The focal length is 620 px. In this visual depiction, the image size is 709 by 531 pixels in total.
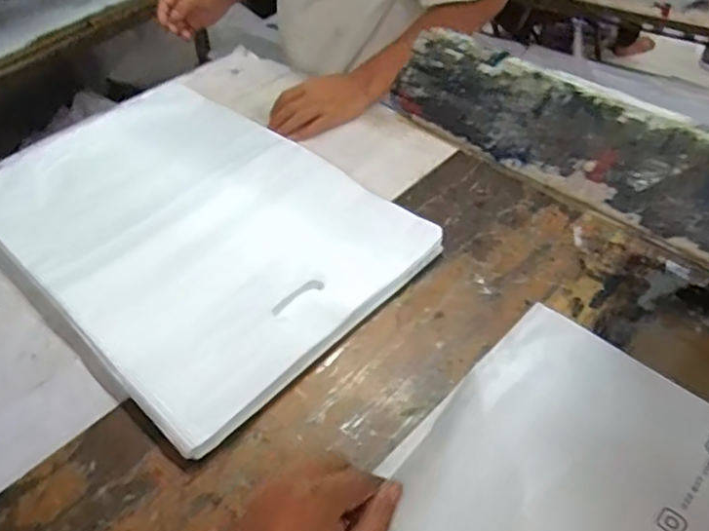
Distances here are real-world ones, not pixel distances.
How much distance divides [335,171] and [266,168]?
91 millimetres

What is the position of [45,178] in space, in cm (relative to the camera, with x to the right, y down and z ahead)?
(-39.5, -11.1, 77.9)

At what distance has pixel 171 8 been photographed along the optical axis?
3.195ft

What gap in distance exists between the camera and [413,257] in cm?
69.6

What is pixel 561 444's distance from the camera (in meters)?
0.563

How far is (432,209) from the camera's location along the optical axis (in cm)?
78.3

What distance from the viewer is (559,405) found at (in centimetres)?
58.9

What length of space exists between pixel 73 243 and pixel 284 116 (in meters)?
0.343

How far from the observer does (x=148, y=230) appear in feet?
2.385

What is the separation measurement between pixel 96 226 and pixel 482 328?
1.504 feet

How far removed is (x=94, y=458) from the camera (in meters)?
0.561

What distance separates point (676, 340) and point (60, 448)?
598 millimetres

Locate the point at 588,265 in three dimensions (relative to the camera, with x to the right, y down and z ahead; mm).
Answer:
(265, 0, 715)

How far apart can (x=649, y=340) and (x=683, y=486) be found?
0.148 meters

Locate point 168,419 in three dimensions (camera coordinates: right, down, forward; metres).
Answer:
(-0.169, 0.140, 0.560)

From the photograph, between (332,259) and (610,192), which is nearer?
(610,192)

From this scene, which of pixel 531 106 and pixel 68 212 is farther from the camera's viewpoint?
pixel 68 212

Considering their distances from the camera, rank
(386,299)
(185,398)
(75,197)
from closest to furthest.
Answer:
(185,398), (386,299), (75,197)

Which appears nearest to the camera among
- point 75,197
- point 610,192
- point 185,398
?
point 610,192

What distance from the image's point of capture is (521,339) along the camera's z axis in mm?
638

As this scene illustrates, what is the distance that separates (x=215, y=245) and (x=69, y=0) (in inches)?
56.55

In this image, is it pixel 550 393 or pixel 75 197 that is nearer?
pixel 550 393

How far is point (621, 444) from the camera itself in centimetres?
56.4
